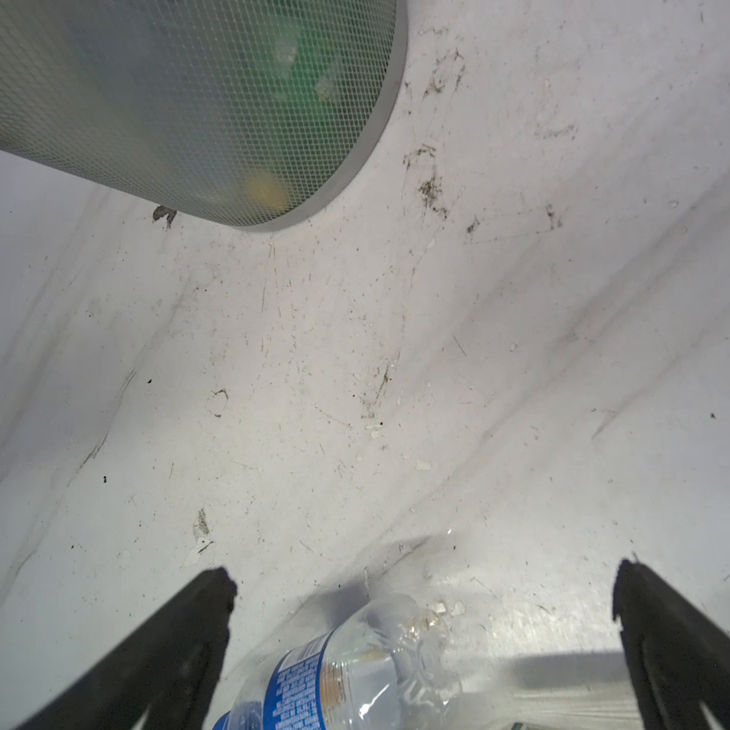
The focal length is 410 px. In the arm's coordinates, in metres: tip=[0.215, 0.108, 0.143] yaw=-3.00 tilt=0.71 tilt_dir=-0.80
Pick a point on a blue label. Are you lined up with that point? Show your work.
Blue label: at (294, 688)
Spot straight below the gripper: (536, 484)
Offset right in the picture ≈ -0.108 m
Offset up in the picture ≈ -0.093 m
Picture right, in the arm's axes = (cos(yaw), sin(yaw)) = (cos(-3.00), sin(-3.00)) = (-0.990, -0.141)
Picture up, in the arm's axes = (-sin(yaw), cos(yaw)) = (0.141, -0.990)
Move = offset right · picture right + offset up · picture up = -0.108 · (-0.990, -0.141) + (-0.093) · (0.141, -0.990) = (0.094, 0.107) m
Target = tip + move = (0.215, 0.108) + (0.094, 0.107) = (0.309, 0.215) m
Length of the move = √(0.094² + 0.107²) = 0.142 m
Lined up (within 0.02 m)? 0.142 ≥ 0.02, so no
